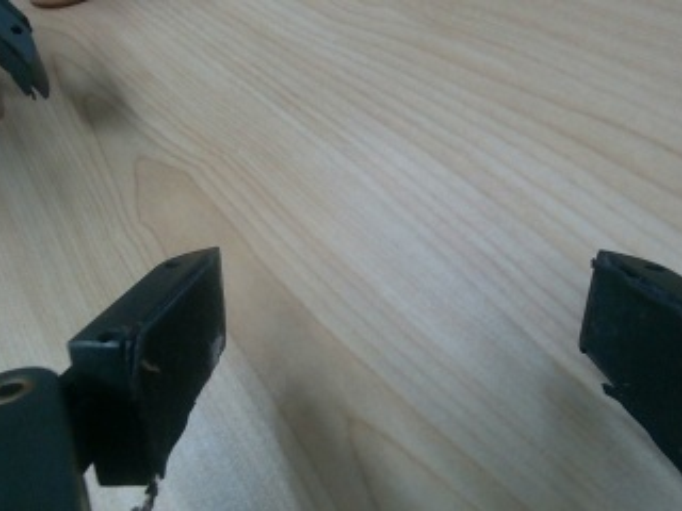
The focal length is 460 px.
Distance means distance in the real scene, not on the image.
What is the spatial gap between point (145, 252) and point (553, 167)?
0.433 feet

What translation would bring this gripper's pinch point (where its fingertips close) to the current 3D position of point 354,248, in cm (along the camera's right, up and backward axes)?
(-0.9, 1.1, -2.6)

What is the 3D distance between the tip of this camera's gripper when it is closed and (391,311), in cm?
1.3

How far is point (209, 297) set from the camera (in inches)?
3.55

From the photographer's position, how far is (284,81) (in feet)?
0.625

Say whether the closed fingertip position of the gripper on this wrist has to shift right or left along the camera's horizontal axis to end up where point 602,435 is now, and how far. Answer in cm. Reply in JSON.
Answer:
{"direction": "right", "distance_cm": 4.4}

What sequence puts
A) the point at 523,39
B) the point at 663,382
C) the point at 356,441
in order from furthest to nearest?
the point at 523,39
the point at 356,441
the point at 663,382

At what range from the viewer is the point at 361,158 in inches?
6.25

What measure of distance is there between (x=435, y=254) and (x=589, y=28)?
127 millimetres

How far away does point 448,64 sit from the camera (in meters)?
0.181

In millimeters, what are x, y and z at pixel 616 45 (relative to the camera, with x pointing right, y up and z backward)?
(106, 80, -173)

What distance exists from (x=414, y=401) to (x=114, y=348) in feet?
0.231

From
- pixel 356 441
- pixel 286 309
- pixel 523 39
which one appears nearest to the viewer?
pixel 356 441

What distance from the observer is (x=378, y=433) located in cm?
10.6

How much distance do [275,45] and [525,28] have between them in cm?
10.7

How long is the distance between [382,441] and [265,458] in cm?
2.8

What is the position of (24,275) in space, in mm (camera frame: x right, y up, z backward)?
(-102, -7, -152)

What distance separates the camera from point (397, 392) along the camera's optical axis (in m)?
0.111

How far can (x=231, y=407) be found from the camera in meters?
0.116

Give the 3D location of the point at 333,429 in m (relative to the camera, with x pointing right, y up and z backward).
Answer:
(-0.002, -0.041, -0.109)

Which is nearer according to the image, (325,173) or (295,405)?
(295,405)

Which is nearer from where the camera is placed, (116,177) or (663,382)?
(663,382)

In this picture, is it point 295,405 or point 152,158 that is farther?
point 152,158

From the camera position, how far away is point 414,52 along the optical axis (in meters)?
0.190

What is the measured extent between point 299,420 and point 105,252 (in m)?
0.088

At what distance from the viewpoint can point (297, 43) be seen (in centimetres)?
20.6

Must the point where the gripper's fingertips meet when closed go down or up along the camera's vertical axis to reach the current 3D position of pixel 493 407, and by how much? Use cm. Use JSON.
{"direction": "down", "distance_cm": 2.7}
